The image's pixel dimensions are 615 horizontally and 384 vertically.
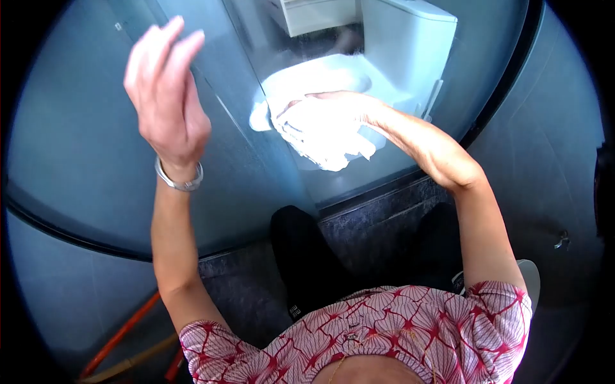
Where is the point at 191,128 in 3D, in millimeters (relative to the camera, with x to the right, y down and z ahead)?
(-94, -51, 134)

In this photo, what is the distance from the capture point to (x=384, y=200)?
0.814 meters

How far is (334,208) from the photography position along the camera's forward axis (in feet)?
2.642

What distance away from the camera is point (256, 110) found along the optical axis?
24.8 cm

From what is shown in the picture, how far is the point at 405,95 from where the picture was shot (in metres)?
0.652

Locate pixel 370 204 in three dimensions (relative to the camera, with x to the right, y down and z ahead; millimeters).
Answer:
(265, 55, 808)

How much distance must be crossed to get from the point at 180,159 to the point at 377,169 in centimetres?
74.9

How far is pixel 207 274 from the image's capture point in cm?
80.5

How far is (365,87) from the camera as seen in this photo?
71.1 cm

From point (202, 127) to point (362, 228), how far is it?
29.88 inches

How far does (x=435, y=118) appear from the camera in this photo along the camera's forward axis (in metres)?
0.757

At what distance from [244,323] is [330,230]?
57.1 centimetres

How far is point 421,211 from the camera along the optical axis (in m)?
0.762

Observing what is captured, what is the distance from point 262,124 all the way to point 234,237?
1.990 ft

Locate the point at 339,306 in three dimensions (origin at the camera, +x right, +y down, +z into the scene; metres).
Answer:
(0.048, 0.175, 0.262)

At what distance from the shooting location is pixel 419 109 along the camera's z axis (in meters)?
0.736

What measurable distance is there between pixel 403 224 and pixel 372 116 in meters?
0.662
